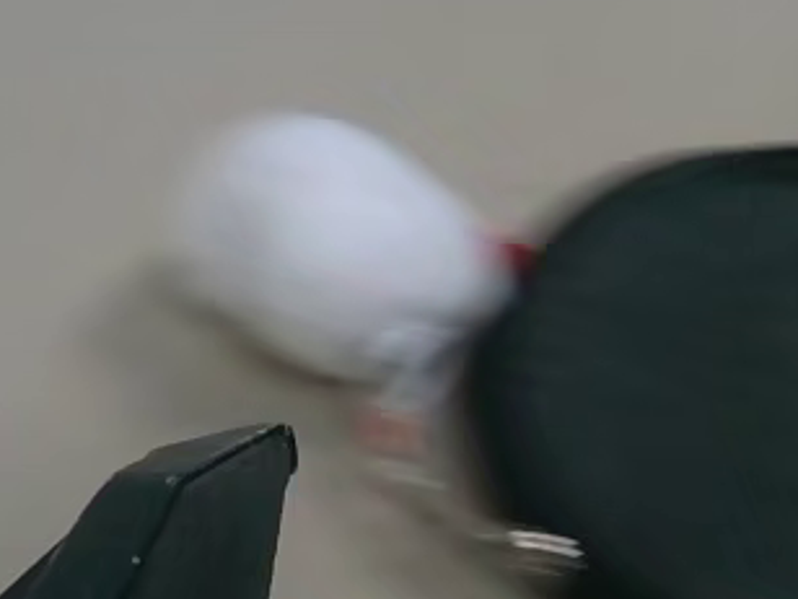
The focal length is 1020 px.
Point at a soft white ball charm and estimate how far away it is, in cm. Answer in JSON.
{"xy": [319, 237], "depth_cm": 20.1}
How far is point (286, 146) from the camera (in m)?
0.211
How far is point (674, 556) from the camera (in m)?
0.175
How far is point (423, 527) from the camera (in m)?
0.186
